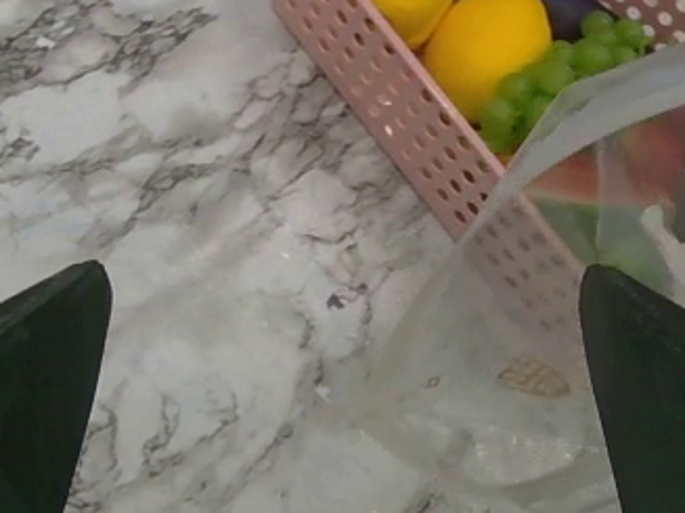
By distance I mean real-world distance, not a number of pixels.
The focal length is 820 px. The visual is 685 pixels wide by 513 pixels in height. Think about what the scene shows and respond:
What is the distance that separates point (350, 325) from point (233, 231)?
77 millimetres

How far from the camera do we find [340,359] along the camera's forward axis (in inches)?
16.69

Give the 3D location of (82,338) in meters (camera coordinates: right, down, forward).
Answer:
(-0.043, 0.013, 0.140)

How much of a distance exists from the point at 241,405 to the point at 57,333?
279mm

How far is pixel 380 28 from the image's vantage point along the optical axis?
0.39 metres

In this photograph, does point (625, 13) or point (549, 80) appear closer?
point (549, 80)

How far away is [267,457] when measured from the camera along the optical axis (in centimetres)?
39.9

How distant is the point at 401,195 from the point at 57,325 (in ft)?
1.13

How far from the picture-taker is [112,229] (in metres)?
0.40

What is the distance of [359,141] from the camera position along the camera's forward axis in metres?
0.46

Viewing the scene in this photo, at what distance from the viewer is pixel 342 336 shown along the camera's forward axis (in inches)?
16.84

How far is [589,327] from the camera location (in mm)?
144

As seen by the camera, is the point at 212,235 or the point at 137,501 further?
the point at 212,235

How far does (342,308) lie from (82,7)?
208 mm

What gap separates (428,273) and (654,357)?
0.34m

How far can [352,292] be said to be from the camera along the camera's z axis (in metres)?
0.44

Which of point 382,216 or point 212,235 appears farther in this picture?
point 382,216

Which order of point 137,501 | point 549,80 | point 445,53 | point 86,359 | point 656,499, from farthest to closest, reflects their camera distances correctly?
1. point 445,53
2. point 549,80
3. point 137,501
4. point 86,359
5. point 656,499

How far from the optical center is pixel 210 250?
1.360 ft

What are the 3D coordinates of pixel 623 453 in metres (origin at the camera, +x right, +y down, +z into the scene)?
(0.043, 0.030, 0.126)

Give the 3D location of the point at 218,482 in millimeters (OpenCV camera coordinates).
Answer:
(-56, 102, 388)

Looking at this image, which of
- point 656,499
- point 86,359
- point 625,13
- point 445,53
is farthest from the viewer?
point 625,13
